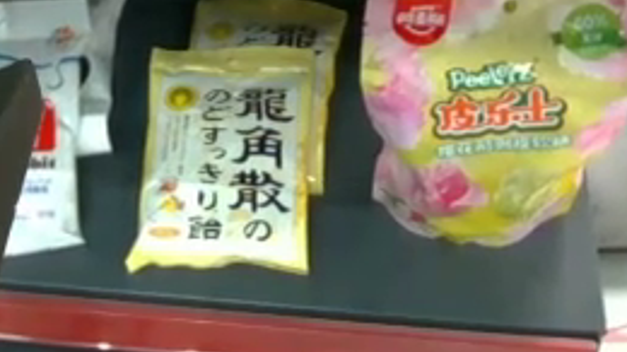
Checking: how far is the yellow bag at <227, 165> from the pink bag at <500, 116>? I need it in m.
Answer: 0.211m
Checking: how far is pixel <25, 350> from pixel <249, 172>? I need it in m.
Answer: 0.517m
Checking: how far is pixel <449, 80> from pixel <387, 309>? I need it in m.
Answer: 0.183m
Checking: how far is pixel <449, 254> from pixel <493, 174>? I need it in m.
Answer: 0.092m
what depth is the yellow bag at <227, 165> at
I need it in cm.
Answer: 60.4cm
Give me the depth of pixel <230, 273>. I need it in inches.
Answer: 23.1in
